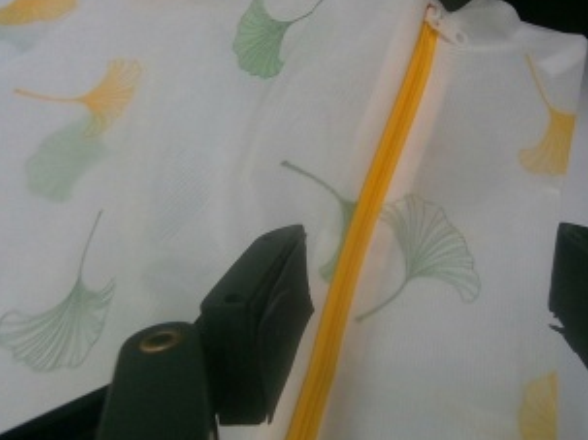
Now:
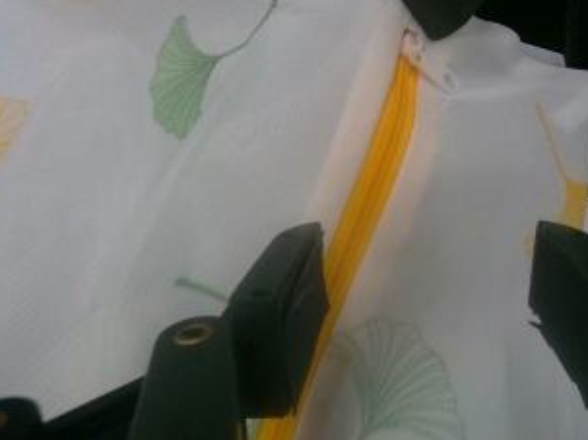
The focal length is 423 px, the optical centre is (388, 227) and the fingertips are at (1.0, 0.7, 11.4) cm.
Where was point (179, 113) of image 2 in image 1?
[260, 63]
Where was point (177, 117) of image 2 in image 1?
[259, 65]
